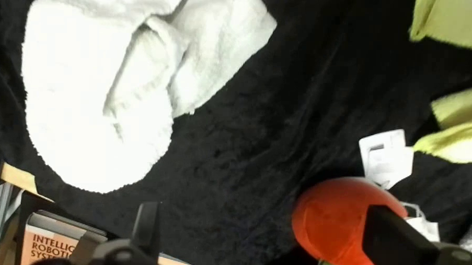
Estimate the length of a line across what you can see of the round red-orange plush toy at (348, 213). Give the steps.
Actual size ≈ 6.8 cm
Edges: (323, 260), (367, 180)
Apparent size = √((367 - 323)² + (260 - 180)²) = 91 px
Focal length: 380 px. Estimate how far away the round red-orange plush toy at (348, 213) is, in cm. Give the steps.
Depth = focal length · actual size / apparent size = 380 · 6.8 / 91 = 28.4 cm
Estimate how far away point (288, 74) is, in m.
0.286
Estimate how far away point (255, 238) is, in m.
0.374
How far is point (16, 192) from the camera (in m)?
1.410
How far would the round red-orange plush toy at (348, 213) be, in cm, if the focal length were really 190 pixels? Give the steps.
Depth = focal length · actual size / apparent size = 190 · 6.8 / 91 = 14.2 cm
